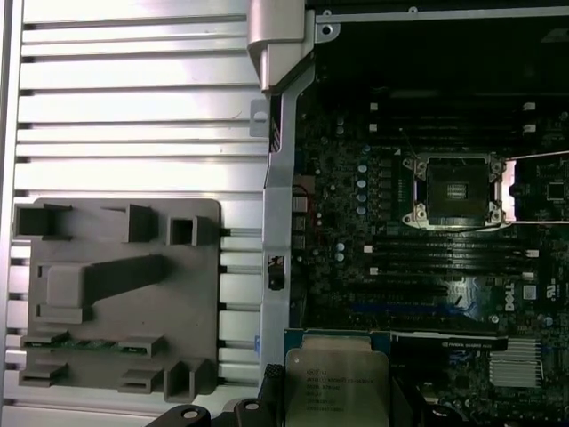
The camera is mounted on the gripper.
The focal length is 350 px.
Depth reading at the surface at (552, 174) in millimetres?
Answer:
Around 331 mm.
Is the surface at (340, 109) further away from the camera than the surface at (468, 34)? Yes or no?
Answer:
Yes.
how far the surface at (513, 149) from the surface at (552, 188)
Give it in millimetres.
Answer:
Around 52 mm.
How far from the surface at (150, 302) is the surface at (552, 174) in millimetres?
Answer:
Around 423 mm.
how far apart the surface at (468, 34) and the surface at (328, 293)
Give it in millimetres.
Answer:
Around 239 mm.
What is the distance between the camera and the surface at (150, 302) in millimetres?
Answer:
Around 377 mm.
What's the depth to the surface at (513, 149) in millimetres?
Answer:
Around 333 mm.
